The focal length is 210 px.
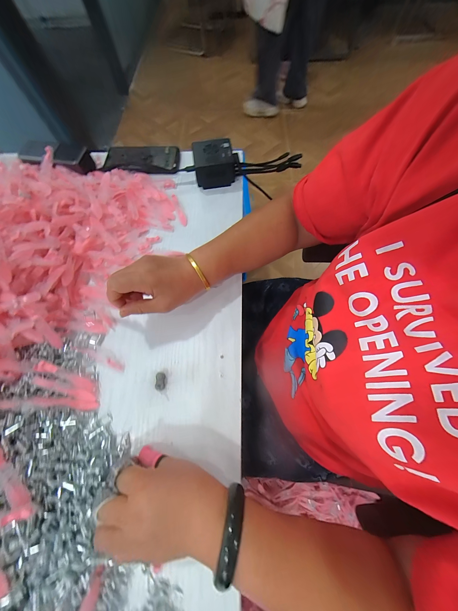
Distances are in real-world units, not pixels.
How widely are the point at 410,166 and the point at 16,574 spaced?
1.693 ft

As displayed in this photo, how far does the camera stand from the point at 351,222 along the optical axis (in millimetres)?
270

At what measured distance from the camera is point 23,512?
211mm

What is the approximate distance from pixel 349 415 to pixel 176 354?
0.751 feet

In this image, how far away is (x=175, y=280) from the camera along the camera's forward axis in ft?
0.900

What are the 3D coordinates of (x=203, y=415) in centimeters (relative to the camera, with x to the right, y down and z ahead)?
(-3.4, 15.0, 29.1)

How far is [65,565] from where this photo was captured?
0.698ft

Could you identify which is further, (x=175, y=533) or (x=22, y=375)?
(x=22, y=375)

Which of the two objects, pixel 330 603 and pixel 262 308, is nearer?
pixel 330 603

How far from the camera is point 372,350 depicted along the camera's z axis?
0.740ft

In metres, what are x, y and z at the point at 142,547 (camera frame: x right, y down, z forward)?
(-0.079, 0.221, 0.196)

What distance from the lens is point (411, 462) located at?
16.7cm

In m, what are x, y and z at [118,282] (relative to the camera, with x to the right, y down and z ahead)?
(-0.131, -0.028, 0.255)

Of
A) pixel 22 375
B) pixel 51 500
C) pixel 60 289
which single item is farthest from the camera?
pixel 60 289

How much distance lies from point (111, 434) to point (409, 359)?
35.4 centimetres

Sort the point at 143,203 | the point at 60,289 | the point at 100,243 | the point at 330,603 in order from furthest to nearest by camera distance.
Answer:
the point at 143,203 → the point at 100,243 → the point at 60,289 → the point at 330,603

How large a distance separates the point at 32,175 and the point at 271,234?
441mm

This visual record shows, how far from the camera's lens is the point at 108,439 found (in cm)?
28.0

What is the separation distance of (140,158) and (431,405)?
1.983ft

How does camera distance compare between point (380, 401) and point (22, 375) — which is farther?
point (22, 375)

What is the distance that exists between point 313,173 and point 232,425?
356 millimetres

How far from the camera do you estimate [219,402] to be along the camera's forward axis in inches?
11.66

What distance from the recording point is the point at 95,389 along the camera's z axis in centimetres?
30.1
